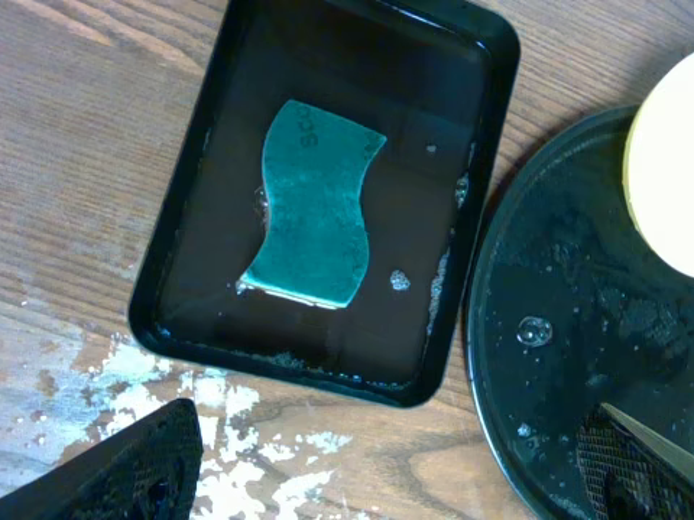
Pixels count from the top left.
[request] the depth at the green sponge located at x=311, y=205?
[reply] It's about 300 mm away.
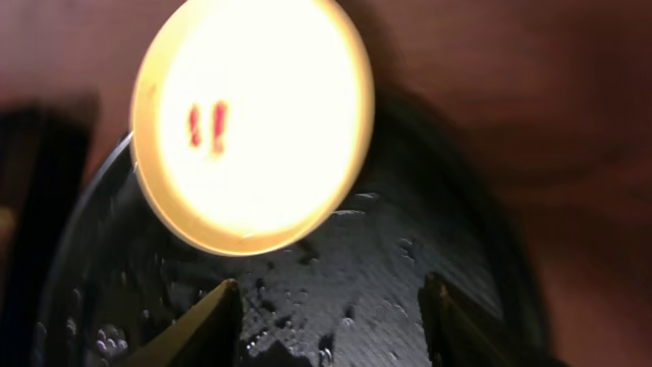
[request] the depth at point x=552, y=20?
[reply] It's about 196 mm away.
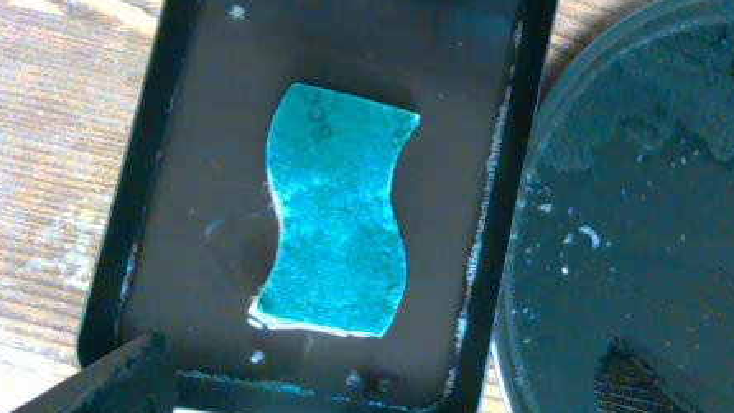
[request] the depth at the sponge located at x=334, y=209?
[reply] It's about 269 mm away.
